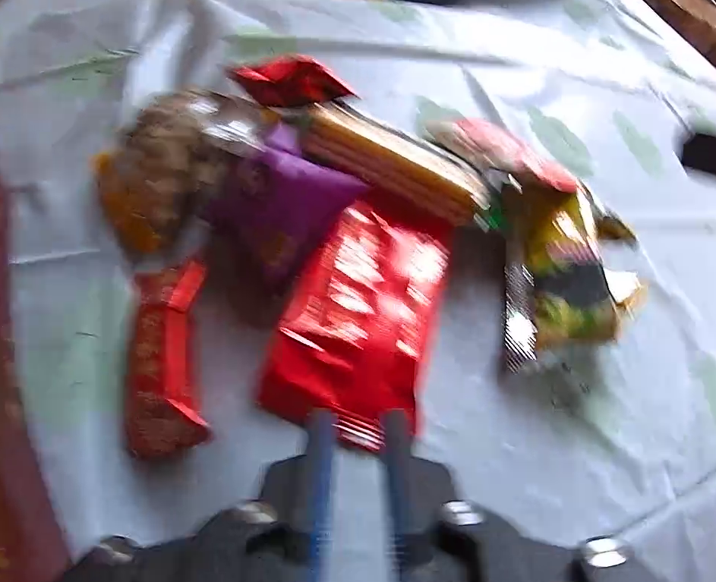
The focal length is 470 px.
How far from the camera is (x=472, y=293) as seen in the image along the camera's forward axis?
20.7cm

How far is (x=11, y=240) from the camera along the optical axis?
0.585 ft

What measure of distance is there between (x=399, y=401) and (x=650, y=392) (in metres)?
0.136

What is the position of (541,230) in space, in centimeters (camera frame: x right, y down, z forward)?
(8.9, -3.0, 21.3)

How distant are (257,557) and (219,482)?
3.44 inches

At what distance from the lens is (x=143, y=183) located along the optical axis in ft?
0.609

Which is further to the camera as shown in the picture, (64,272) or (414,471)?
(64,272)

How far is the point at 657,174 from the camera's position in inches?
11.97

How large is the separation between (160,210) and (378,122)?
0.369 feet

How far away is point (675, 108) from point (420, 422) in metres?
0.449

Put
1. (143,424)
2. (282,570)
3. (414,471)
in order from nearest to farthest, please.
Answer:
(282,570)
(414,471)
(143,424)

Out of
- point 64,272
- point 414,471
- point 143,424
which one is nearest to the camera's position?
point 414,471

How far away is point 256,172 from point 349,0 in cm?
27.2

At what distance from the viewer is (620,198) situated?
275 millimetres

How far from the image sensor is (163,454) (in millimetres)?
148

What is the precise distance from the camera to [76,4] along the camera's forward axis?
0.299 m

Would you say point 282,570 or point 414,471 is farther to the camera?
point 414,471

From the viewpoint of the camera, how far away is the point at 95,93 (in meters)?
0.237

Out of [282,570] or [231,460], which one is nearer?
[282,570]

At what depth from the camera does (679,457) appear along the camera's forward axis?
7.05 inches

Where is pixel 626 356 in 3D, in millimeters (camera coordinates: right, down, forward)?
(135, 32, 206)

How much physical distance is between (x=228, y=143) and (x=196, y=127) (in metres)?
0.017

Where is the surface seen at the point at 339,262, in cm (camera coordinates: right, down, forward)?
(-0.7, -1.1, 18.0)
